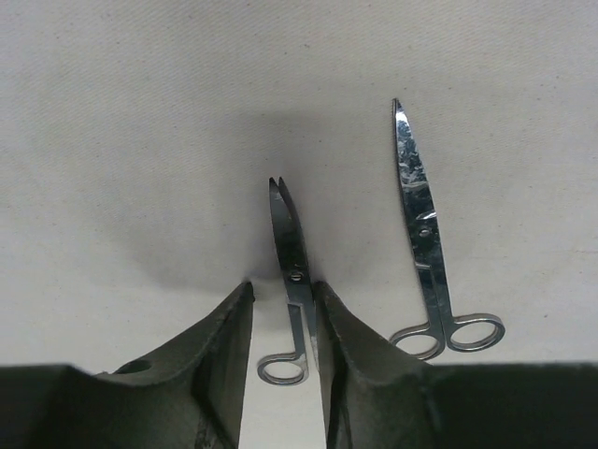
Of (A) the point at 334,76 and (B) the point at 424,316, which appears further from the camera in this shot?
(B) the point at 424,316

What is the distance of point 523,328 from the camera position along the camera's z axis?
0.17 meters

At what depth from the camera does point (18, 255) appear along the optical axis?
0.436 feet

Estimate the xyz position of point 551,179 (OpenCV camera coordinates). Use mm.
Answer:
(76, -15, 111)

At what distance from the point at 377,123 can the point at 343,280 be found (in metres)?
0.07

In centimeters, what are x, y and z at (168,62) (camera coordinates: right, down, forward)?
(-3.3, -4.0, 8.8)

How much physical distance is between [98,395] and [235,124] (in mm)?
80

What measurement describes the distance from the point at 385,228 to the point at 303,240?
0.03 m

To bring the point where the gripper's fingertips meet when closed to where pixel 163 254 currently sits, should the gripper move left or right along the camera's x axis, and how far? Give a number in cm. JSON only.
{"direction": "left", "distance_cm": 4.3}

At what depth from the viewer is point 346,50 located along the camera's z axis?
0.09m

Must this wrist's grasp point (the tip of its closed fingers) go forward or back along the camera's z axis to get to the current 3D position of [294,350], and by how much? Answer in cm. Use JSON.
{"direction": "forward", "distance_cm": 2.8}

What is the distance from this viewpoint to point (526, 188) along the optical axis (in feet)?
0.37

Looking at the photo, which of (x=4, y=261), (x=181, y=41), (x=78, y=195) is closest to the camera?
(x=181, y=41)

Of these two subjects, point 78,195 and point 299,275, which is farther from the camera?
point 299,275

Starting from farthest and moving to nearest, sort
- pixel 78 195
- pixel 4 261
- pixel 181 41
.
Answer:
pixel 4 261, pixel 78 195, pixel 181 41

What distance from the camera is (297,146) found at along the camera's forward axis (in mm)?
104

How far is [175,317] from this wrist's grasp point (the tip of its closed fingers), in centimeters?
5.2

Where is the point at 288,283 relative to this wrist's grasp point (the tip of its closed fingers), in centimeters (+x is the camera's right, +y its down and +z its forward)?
(0.2, -0.3, -1.1)

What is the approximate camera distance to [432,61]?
0.09 metres

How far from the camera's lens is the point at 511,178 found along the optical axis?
111mm

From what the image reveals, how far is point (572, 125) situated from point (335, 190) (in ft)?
0.22

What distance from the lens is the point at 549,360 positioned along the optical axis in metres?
0.18

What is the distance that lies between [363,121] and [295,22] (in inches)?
1.19

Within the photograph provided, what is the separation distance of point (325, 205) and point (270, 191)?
1.9 cm

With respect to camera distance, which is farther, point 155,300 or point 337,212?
point 155,300

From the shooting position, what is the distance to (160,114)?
3.82 inches

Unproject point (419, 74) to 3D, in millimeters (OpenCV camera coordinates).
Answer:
(29, -38, 91)
